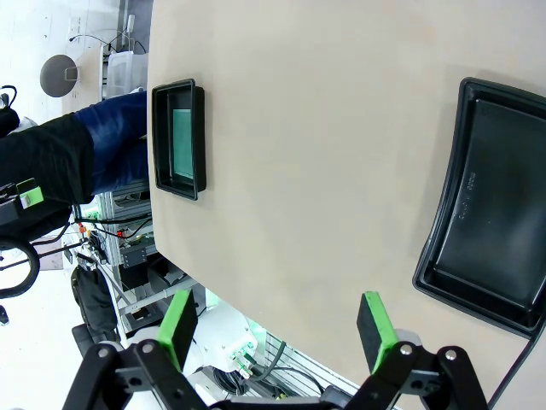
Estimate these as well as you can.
I'm checking: the surface at 426,142 further than 50 centimeters from the camera? Return a boolean. False
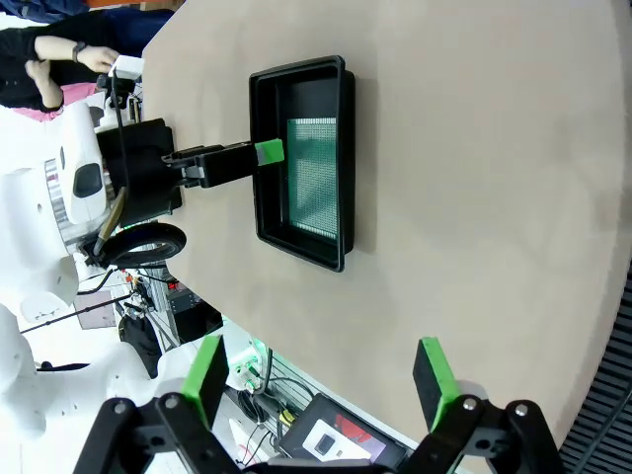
I'm checking: the surface at 512,250 further than 40 centimeters from the camera? Return a boolean. False
